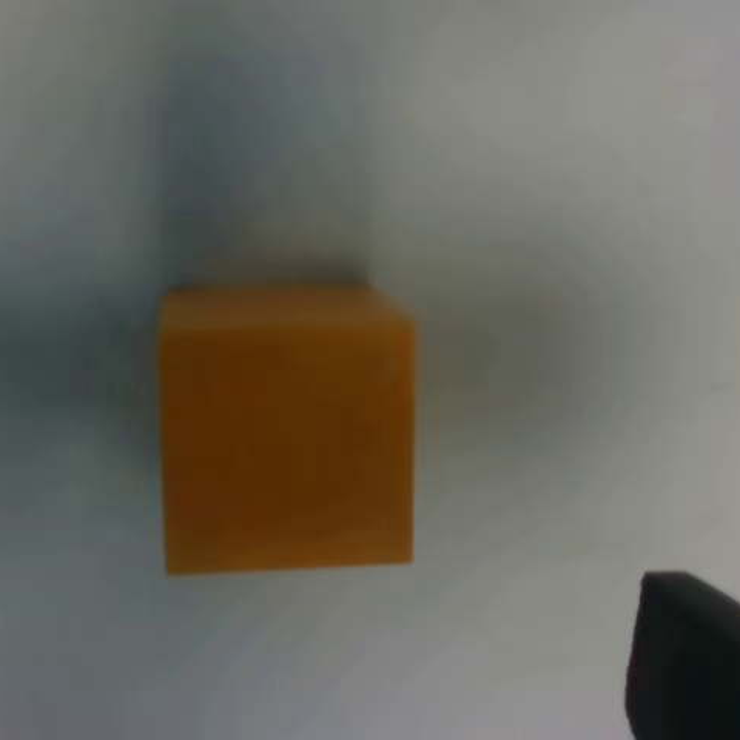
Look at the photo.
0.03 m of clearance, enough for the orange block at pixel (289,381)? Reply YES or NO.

NO

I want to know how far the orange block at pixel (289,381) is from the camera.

The camera is 0.155 m from the orange block at pixel (289,381).

